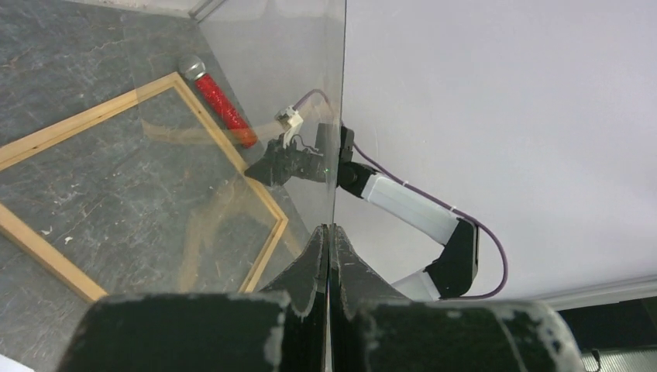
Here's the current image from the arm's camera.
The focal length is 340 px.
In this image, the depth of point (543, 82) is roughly 677 millimetres.
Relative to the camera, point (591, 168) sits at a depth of 711 millimetres.
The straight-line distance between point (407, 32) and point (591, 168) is 491 millimetres.
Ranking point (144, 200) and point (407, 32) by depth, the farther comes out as point (407, 32).
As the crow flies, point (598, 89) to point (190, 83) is 821 millimetres.
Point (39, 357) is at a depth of 373 millimetres.
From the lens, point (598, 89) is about 655 millimetres away.
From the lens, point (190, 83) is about 695 millimetres away.
